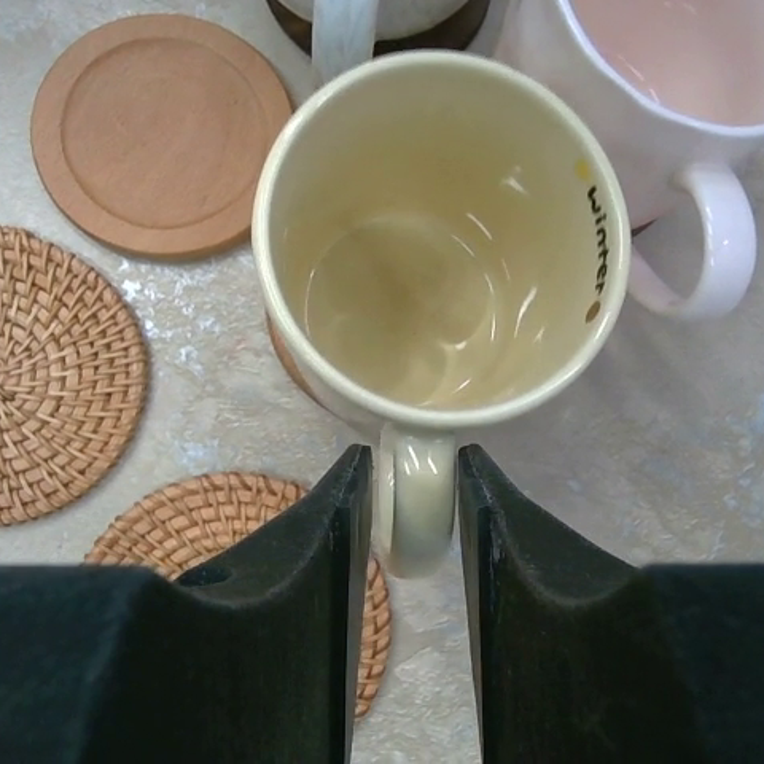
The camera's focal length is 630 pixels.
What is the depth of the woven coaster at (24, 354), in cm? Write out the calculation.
Actual size ≈ 9.7 cm
Opposite edges: (23, 231), (23, 519)
Size in pixels = 519 - 231 = 288 px
Distance = focal length · actual size / size in pixels = 630 · 9.7 / 288 = 21.2 cm
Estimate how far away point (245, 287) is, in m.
0.224
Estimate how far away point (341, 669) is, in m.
0.091
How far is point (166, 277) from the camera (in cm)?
22.0
